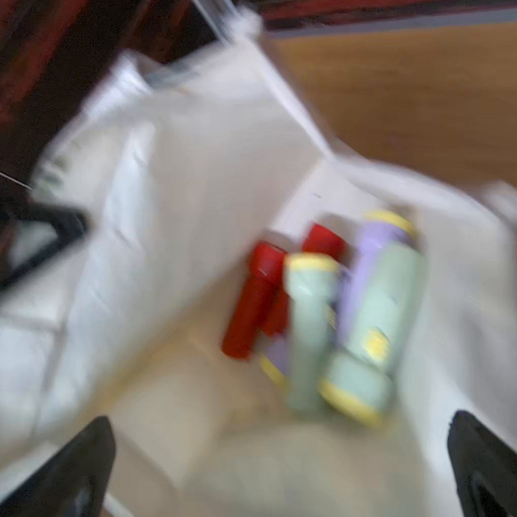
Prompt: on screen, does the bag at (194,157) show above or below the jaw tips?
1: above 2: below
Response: 1: above

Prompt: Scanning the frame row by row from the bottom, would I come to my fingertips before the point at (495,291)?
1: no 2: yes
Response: 2: yes

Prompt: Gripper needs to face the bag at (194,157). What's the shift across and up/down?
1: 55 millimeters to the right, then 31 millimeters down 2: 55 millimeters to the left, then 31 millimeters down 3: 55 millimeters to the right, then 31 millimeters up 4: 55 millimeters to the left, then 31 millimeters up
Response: 4: 55 millimeters to the left, then 31 millimeters up

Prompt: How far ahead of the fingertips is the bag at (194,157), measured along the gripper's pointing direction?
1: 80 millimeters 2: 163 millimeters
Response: 2: 163 millimeters

